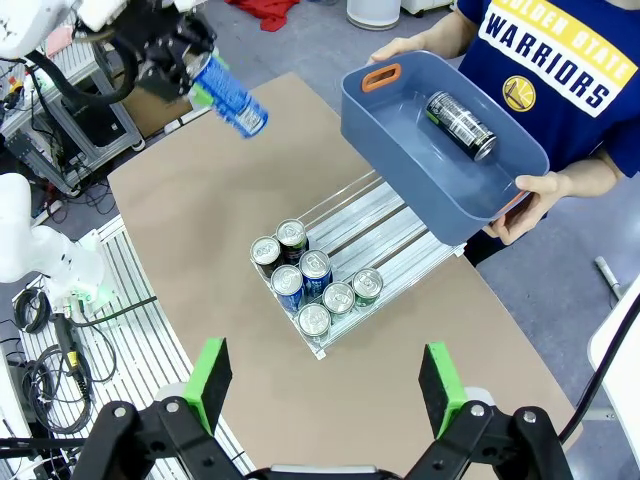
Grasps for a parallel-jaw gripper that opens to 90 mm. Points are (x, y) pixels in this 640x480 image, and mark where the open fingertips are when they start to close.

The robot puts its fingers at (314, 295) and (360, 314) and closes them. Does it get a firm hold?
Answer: Yes

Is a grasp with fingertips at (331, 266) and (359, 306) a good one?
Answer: No

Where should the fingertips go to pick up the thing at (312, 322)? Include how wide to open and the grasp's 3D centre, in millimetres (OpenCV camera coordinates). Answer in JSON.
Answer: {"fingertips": [[314, 293], [362, 313]], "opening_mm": 86, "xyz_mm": [32, 90, 593]}

